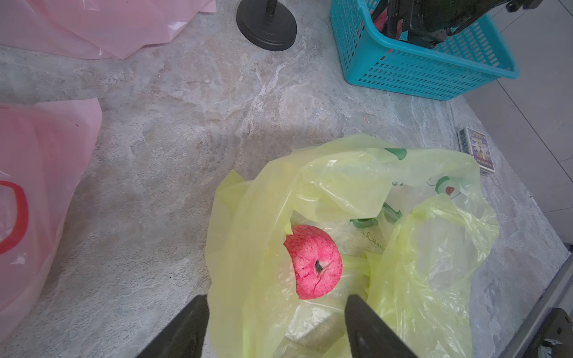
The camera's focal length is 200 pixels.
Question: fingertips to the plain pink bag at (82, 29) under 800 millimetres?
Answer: Yes

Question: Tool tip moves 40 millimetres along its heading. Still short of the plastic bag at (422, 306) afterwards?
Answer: Yes

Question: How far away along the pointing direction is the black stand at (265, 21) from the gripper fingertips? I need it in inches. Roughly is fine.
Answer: Approximately 15 inches

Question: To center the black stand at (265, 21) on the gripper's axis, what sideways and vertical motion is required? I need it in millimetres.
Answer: Left by 24 millimetres, up by 171 millimetres

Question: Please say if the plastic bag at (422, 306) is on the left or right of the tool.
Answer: Right

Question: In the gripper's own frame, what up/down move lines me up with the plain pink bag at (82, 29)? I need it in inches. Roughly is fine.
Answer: Up by 5 inches

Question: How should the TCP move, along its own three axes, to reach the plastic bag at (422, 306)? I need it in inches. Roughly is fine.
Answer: Right by 6 inches, down by 4 inches, forward by 3 inches

